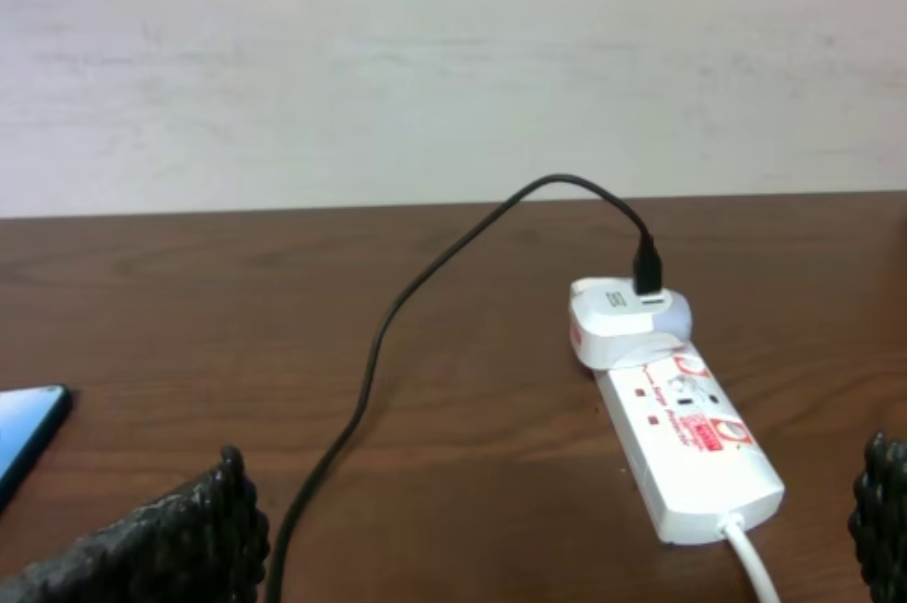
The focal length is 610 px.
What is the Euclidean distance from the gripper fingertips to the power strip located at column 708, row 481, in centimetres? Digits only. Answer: 21.5
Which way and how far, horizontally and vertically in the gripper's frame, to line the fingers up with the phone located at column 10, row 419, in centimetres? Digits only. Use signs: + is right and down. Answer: -29.1, 12.6
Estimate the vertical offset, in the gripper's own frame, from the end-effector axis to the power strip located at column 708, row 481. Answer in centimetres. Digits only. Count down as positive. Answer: 12.9
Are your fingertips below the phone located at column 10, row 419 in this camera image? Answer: yes
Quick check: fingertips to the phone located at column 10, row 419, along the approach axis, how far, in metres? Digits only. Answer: 0.193
